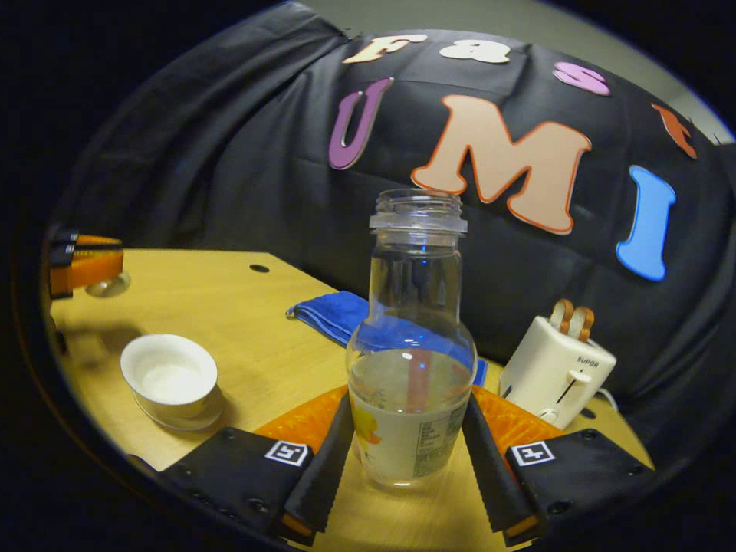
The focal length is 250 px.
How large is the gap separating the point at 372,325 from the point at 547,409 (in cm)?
30.4

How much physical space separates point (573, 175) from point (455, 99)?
370 millimetres

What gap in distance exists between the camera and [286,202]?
0.750m

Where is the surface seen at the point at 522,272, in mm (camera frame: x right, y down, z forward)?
(311, -10, 425)

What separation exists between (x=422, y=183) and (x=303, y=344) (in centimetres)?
45.2

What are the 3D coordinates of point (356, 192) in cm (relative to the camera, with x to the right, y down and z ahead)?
(-3.8, -24.9, 61.0)

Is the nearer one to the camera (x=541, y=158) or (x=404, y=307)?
(x=404, y=307)

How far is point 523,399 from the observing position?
239 mm

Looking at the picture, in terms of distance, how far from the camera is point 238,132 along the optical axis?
77.5 cm

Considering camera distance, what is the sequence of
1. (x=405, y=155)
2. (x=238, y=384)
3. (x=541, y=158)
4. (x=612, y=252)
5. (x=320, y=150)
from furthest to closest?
(x=320, y=150)
(x=405, y=155)
(x=541, y=158)
(x=612, y=252)
(x=238, y=384)

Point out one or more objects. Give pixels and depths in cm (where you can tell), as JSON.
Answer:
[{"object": "white toaster", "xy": [556, 372], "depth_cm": 21.5}, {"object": "water bottle", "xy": [410, 361]}]

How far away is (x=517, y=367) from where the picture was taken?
0.296 metres

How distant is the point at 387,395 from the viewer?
89mm

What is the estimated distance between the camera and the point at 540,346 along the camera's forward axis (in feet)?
0.838

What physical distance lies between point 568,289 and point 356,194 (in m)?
0.567

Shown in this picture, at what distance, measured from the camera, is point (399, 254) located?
9.2 centimetres

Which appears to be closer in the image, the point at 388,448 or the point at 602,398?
the point at 388,448

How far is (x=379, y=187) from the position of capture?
0.576m
